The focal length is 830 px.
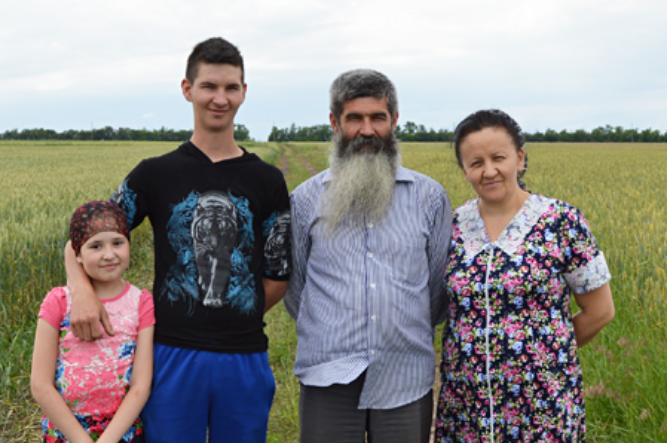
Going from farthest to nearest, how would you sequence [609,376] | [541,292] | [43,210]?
[43,210], [609,376], [541,292]

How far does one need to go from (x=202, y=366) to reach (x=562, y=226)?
1.45 meters

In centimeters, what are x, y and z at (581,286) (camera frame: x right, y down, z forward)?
(96, 25, 317)

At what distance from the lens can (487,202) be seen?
3222 mm

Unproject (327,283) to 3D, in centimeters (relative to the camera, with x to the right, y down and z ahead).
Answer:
(-2, 24, 322)

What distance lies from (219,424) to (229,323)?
0.39 meters

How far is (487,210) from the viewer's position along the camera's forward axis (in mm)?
3250

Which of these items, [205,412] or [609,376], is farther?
[609,376]

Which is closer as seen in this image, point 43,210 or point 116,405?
point 116,405

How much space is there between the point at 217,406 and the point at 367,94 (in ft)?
4.39

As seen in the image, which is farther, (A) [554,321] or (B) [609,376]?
(B) [609,376]

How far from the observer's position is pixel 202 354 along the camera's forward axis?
309 cm

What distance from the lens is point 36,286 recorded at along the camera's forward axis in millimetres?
9438

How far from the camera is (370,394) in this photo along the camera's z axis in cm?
314

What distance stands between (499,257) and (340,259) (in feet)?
1.98

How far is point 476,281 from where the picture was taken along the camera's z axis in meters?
3.14

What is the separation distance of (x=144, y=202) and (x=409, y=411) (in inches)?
51.4

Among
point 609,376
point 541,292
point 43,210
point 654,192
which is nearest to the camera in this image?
point 541,292

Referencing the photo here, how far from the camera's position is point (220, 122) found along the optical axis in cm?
322

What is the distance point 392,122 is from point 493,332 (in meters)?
0.92

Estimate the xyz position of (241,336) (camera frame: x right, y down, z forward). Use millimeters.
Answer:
(-348, 441, 3155)

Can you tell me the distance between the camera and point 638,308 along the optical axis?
262 inches

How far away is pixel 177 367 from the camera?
3.09 meters
